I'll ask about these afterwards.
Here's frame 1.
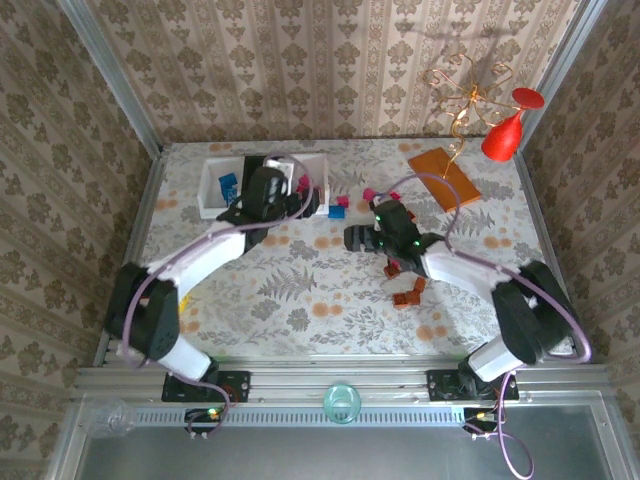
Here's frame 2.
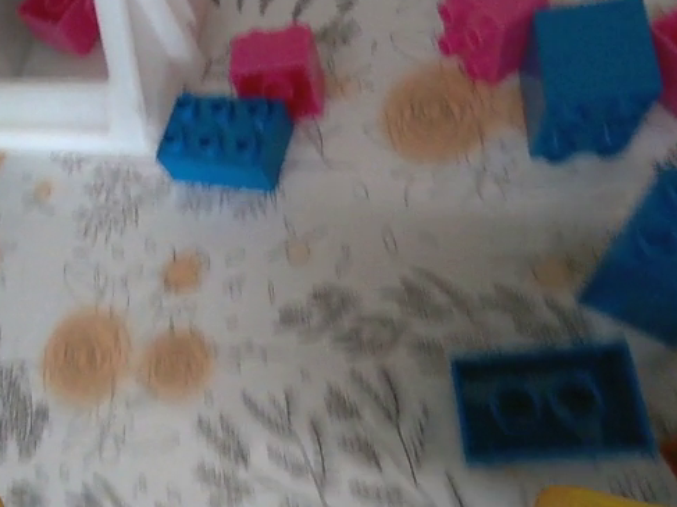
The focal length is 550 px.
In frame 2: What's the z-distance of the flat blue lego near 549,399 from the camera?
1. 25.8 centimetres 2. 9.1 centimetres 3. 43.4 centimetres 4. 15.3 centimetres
4
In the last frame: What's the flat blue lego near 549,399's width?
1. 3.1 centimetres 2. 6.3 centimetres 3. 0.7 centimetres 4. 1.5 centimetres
1
